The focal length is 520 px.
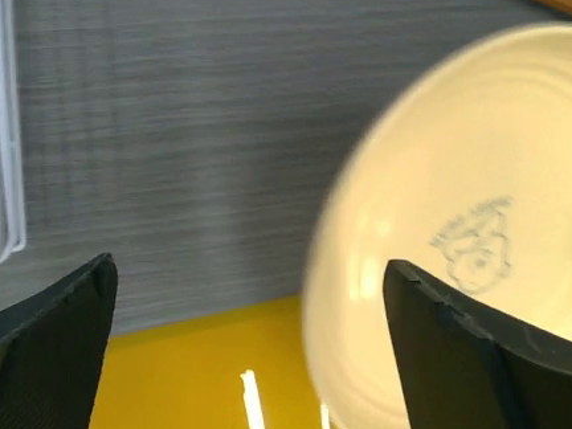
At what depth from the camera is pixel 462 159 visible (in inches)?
8.49

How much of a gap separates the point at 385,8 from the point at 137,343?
289 mm

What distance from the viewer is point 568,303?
0.849 ft

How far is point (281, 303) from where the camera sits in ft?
1.131

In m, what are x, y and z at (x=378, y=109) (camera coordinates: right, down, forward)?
(0.065, -0.075, 0.370)

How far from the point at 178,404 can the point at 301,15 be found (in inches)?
10.78

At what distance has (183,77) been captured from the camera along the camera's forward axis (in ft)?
1.131

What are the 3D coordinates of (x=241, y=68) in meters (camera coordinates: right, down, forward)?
(-0.030, -0.100, 0.353)

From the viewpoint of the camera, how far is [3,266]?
314 millimetres

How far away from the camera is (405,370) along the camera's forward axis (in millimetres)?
128

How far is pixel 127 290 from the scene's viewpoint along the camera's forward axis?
0.327 m

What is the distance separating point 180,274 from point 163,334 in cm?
3.9

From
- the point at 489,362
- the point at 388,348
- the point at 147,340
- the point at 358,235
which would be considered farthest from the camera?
the point at 147,340

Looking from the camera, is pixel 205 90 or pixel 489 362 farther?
pixel 205 90

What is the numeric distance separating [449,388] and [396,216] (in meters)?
0.113

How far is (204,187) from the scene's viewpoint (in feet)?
1.122

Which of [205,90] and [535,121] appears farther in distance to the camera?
[205,90]

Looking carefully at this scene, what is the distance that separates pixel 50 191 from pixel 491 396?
303 millimetres

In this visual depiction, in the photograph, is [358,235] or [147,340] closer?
[358,235]

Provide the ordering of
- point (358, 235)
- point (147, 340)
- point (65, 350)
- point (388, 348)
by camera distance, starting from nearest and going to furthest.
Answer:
1. point (65, 350)
2. point (358, 235)
3. point (388, 348)
4. point (147, 340)

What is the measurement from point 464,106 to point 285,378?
8.31 inches

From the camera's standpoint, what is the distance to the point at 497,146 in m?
0.222

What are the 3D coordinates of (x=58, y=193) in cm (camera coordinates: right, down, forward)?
(-14.4, -1.3, 32.3)
